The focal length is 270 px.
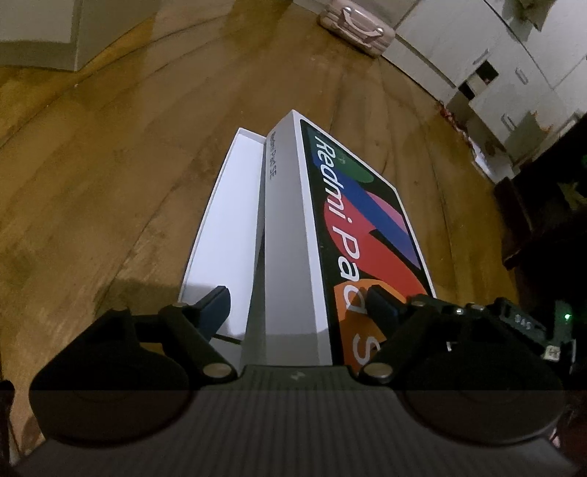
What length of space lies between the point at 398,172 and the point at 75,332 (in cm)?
44.7

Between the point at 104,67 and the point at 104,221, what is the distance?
219 mm

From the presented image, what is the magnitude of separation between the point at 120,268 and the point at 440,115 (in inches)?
46.57

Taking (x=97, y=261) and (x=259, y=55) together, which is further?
(x=259, y=55)

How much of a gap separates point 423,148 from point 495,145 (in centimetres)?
84.1

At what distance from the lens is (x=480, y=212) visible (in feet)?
1.927

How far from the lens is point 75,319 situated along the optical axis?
114 mm

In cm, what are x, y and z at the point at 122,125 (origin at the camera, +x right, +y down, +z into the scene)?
(-15.7, -9.8, 19.4)

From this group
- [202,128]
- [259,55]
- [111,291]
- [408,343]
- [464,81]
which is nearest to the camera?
[408,343]

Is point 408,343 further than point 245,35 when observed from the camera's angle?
No

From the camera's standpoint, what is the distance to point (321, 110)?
385mm

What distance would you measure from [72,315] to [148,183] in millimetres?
113

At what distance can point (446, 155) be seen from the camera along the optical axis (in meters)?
0.659

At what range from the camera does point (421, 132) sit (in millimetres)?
630

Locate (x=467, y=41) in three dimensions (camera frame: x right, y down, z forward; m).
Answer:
(0.721, -0.818, 0.764)

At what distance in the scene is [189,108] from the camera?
0.805 ft

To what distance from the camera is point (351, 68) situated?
2.024 ft

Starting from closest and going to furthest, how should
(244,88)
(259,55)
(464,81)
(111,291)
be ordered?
(111,291), (244,88), (259,55), (464,81)

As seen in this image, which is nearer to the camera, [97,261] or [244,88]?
[97,261]

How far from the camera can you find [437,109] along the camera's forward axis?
96.5cm

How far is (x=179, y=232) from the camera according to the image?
18.0 cm

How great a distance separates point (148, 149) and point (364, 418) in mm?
233

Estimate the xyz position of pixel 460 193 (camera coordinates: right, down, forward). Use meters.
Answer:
(0.384, -0.095, 0.557)
